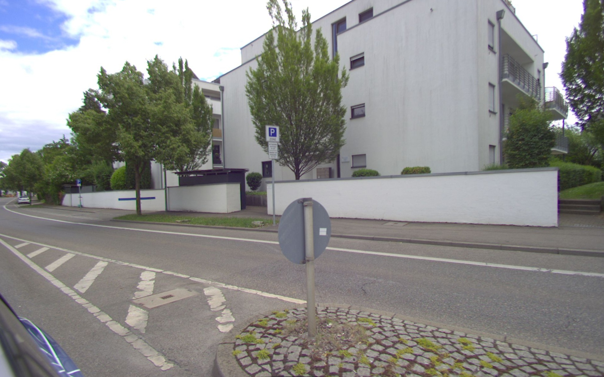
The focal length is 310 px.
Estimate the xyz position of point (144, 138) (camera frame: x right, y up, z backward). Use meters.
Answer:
(-8.10, 2.52, -16.60)

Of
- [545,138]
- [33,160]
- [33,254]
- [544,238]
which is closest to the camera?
[544,238]

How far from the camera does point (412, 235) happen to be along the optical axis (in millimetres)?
8399

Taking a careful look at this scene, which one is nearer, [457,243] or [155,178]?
[457,243]

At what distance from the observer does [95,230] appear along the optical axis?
1356 centimetres

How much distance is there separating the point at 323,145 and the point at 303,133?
117cm

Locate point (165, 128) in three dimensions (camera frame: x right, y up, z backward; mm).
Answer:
(-7262, 3205, -17362)

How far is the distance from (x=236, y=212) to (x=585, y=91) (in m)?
15.2

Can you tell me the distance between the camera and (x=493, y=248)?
6.92 m

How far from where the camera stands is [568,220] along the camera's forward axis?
906cm

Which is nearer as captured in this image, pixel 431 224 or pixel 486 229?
pixel 486 229

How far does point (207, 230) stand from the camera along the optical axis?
11977 mm

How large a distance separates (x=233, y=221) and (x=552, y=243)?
1006 cm

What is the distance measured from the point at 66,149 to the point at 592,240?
6554cm

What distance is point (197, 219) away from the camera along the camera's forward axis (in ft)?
48.9

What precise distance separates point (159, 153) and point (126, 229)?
16.8ft

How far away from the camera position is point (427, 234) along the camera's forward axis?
27.3ft

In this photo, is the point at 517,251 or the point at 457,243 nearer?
the point at 517,251

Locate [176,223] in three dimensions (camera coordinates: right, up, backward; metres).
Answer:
(-5.41, -1.57, -14.01)

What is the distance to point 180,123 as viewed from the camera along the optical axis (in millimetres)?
17560

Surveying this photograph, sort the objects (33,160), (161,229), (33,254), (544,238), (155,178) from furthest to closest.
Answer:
(33,160) > (155,178) > (161,229) > (33,254) > (544,238)

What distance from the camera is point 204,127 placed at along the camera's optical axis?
2280 centimetres

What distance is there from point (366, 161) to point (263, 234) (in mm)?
9780
